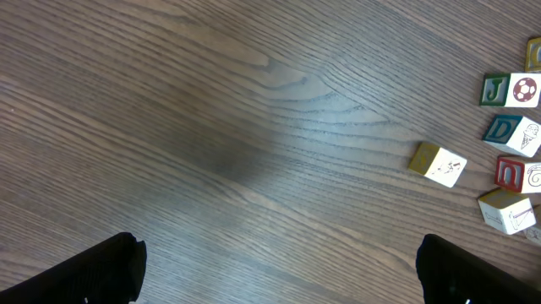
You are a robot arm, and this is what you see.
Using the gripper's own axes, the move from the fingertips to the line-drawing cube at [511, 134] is 222 mm to the right, 23 mm down and 163 mm forward.
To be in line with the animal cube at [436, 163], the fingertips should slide 152 mm to the right.
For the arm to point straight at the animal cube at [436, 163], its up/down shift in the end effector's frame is 47 mm down.
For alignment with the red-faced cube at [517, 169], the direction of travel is right.
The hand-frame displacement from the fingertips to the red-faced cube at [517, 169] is 240 mm to the right, 59 mm down and 160 mm forward.
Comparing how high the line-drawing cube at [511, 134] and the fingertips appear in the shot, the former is higher.
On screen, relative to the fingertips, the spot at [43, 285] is lower.
